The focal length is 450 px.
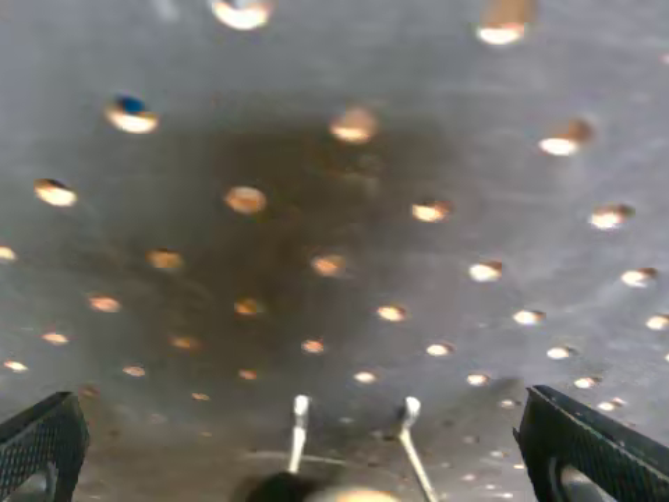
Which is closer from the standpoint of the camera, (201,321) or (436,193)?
(436,193)

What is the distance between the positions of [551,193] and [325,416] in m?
0.08

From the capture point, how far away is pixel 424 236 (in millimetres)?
72

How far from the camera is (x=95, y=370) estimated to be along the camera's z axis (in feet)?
0.32

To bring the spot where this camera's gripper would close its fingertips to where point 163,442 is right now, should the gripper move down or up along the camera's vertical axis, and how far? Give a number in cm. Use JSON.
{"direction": "down", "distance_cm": 2.1}

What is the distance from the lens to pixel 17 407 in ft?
0.36

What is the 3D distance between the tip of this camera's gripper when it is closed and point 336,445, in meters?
0.05

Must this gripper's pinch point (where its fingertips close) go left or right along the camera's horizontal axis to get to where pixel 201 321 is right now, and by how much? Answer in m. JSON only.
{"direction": "left", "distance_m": 0.017}

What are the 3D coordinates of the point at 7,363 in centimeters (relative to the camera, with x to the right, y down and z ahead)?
(-7.3, 2.5, 9.4)

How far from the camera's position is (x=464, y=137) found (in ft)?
0.20

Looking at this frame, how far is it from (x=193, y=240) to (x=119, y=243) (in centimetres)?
1.2

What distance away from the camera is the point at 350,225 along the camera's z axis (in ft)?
0.23

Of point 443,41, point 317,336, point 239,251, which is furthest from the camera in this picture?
point 317,336

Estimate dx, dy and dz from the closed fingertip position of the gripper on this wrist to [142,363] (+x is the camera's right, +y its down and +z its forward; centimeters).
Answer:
(-3.3, -1.1, 0.0)

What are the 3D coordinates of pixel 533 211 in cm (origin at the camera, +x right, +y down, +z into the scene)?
(2.9, -0.6, 7.0)

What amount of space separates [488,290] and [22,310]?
0.09 meters

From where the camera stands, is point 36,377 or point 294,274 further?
point 36,377

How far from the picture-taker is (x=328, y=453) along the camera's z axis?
0.14m

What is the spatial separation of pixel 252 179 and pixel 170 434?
9.7 cm

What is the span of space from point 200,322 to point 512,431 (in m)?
0.10

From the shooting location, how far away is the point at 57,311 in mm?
81

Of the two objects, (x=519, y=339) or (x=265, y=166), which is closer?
(x=265, y=166)

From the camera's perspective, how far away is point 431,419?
4.98 inches

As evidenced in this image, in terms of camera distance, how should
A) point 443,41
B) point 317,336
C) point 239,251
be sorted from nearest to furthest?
point 443,41
point 239,251
point 317,336

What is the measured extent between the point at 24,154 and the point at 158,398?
0.239 ft

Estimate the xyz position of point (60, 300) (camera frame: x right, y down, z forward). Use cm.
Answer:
(-5.0, 0.9, 7.9)

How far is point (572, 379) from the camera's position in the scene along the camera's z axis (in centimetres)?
11.3
